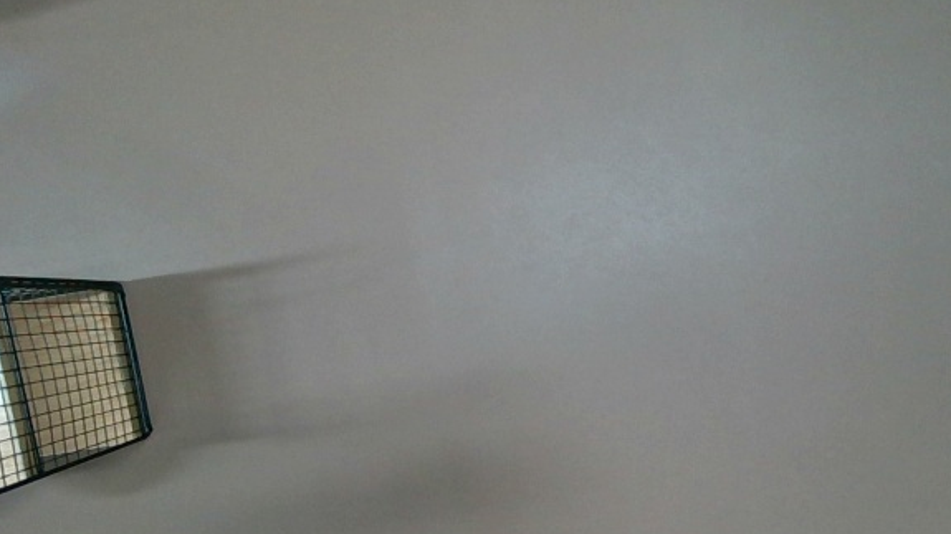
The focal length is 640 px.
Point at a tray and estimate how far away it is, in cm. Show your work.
Location: (62, 379)
Edges: (69, 280), (69, 465)
Span in the image = 465 − 280 = 185 px
True span ≈ 16.1 cm
Distance from the camera = focal length × true span / span in the image = 640 × 16.1 / 185 = 55.7 cm
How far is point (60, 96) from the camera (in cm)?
62.3
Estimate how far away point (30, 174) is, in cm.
63.0
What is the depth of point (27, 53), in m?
0.620
